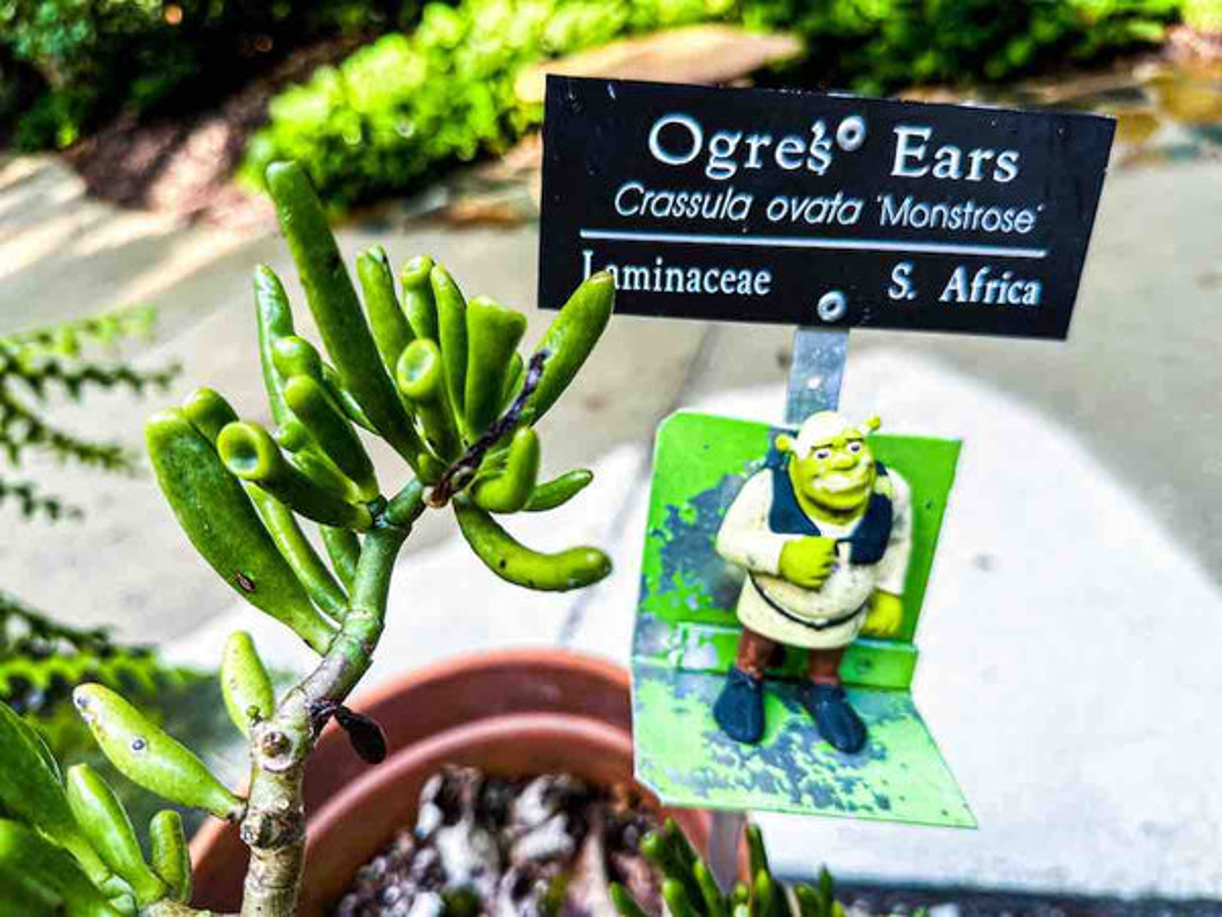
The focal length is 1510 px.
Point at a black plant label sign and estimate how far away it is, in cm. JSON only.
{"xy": [817, 208], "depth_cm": 22.9}
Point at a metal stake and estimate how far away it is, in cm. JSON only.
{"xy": [799, 408], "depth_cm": 24.9}
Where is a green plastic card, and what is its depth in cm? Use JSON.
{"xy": [713, 630], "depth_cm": 26.0}
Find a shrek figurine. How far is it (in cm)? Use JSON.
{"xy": [815, 571], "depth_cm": 23.5}
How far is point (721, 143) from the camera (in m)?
0.224
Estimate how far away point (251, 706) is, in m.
0.192
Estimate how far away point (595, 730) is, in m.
0.304
